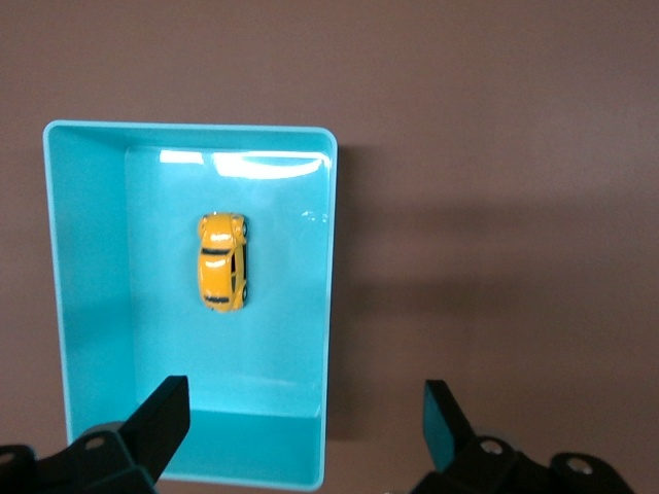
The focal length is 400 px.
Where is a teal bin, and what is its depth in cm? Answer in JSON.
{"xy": [288, 309], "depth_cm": 44.1}
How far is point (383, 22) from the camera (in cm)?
38.7
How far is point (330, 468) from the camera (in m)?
0.471
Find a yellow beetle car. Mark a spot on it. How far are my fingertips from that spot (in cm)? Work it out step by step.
Where the fingertips would meet: at (307, 402), depth ≈ 16.4 cm
Yellow beetle car: at (222, 261), depth ≈ 39.8 cm
Ahead = object depth - fingertip depth = 39.8 - 16.4 = 23.4 cm
Right of the fingertips ≈ -9.9 cm
Down from the fingertips ≈ -5.2 cm
Straight-line distance = sqrt(ahead^2 + right^2 + down^2) = sqrt(23.4^2 + (-9.9)^2 + (-5.2)^2) = 25.9 cm
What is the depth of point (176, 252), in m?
0.438
